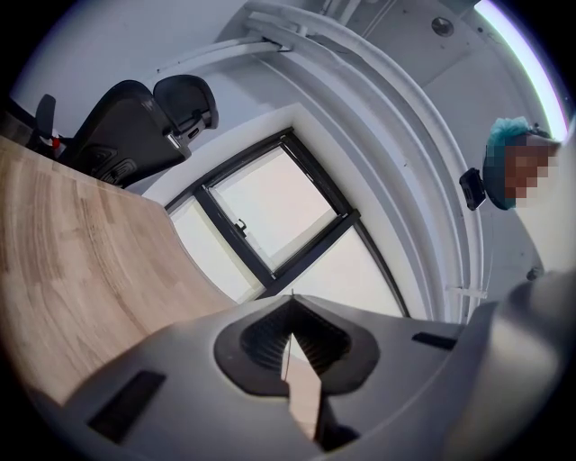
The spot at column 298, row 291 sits 37.9 inches from the camera.
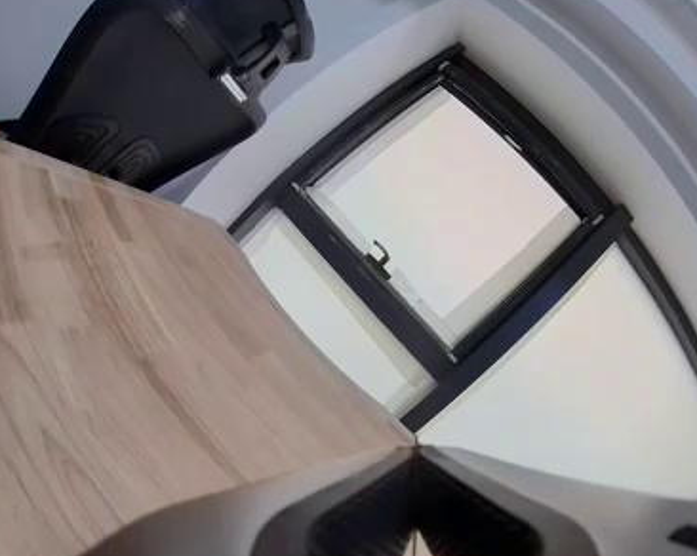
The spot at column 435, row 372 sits 32.8 inches from the camera.
